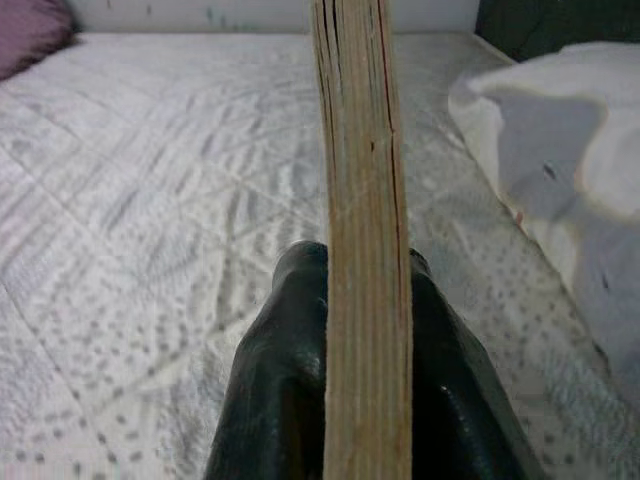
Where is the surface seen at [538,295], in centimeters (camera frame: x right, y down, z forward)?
(21.9, 5.6, 41.4)

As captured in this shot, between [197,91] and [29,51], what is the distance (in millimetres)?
508

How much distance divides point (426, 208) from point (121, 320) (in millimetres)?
374

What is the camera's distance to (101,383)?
0.32 metres

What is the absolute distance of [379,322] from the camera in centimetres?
6.7

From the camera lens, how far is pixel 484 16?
1199mm

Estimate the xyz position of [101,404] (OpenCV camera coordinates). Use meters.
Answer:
(-0.169, 0.125, 0.308)

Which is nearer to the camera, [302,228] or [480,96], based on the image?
[302,228]

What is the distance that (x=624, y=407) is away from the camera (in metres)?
0.32

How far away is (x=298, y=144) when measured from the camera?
0.66 meters

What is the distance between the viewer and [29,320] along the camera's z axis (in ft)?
1.21

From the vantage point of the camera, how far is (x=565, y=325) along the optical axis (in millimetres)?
383

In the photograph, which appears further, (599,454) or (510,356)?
(510,356)

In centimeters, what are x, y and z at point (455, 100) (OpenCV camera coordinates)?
(21.1, -22.5, 65.0)

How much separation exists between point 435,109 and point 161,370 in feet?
2.24

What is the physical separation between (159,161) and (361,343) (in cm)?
61.5

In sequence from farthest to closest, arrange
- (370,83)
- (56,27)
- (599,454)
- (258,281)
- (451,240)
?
1. (56,27)
2. (451,240)
3. (258,281)
4. (599,454)
5. (370,83)

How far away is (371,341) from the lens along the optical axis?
2.64 inches

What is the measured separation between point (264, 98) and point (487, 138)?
0.46m

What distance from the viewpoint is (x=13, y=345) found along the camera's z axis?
34.9 centimetres

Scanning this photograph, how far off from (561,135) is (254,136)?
1.486 ft

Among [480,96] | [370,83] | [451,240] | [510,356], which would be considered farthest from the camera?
[480,96]

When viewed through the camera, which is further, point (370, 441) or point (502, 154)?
point (502, 154)
